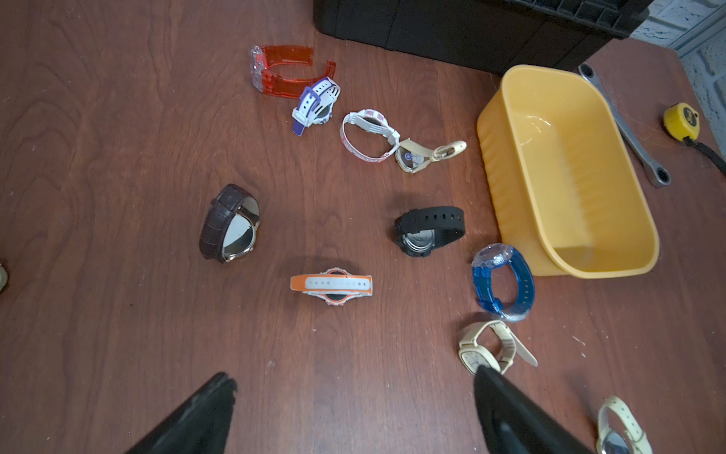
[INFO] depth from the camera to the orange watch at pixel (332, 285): 220 mm
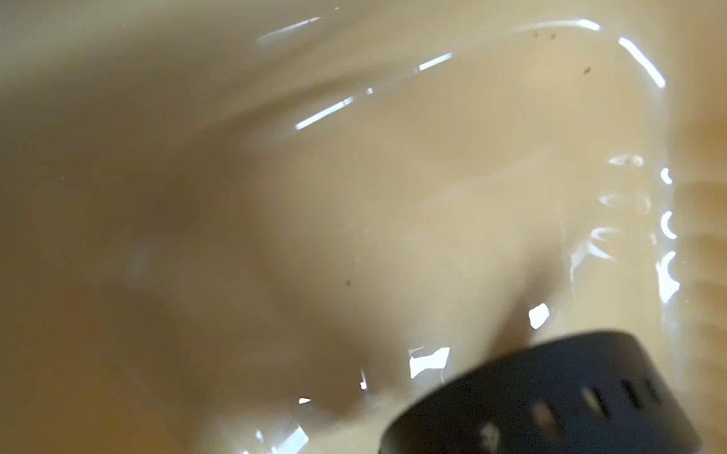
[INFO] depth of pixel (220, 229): 94 mm
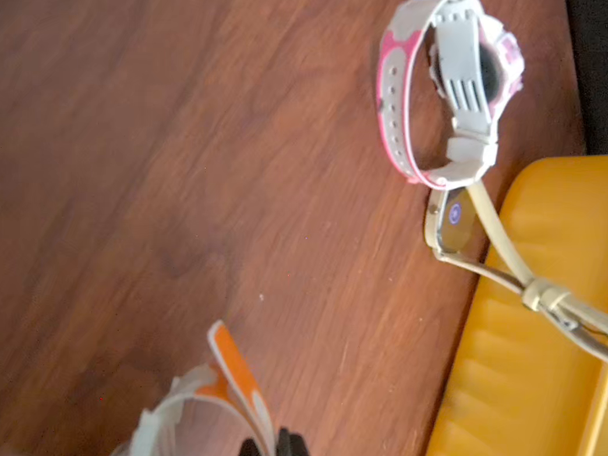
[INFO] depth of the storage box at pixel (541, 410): 182 mm
